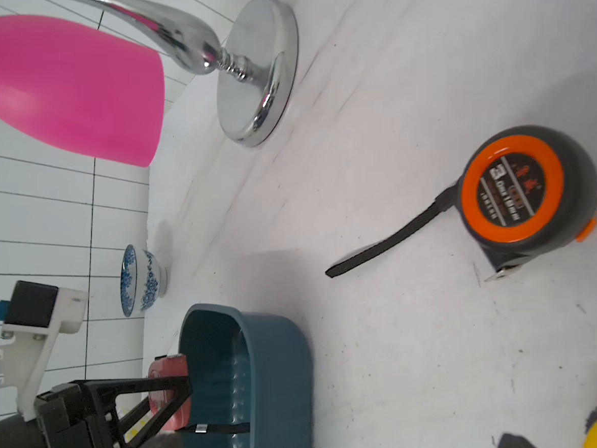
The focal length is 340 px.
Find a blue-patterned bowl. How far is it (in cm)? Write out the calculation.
Location: (143, 273)
Endpoints: (142, 311), (145, 250)
Span in the image = sqrt((145 - 142)**2 + (311 - 250)**2) = 61 px
Physical span ~ 9.8 cm
Depth = focal length * physical span / span in the image = 340 * 9.8 / 61 = 54.6 cm
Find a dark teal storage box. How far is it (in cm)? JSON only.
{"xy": [227, 370], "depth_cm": 38.8}
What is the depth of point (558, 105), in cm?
17.2
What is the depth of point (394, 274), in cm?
24.2
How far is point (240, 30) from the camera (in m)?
0.392
